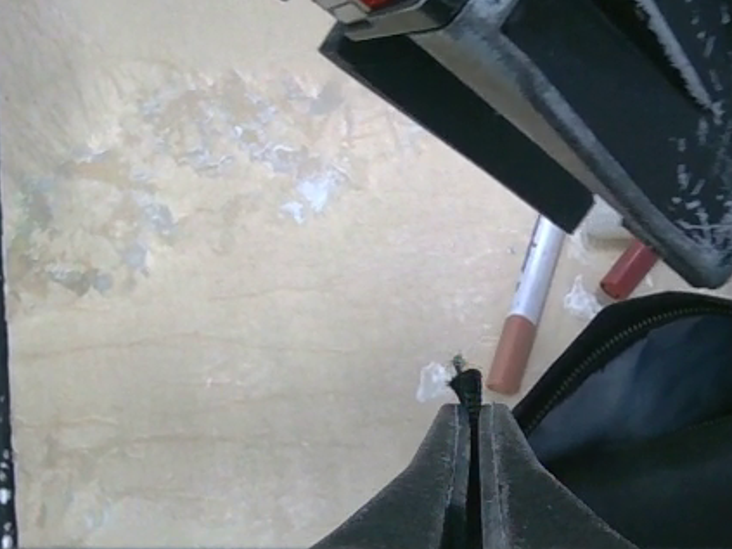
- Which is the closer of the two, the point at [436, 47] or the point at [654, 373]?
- The point at [436, 47] is nearer.
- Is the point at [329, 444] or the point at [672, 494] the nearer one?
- I'd say the point at [672, 494].
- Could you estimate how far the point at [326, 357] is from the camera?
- The camera is 12.6 inches from the point at [326, 357].
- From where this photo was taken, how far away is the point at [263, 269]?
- It's 13.6 inches away.
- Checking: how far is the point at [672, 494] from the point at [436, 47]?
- About 5.5 inches.
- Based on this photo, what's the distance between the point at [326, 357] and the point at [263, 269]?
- Somewhere around 2.1 inches.
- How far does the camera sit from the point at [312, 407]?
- Approximately 12.2 inches.
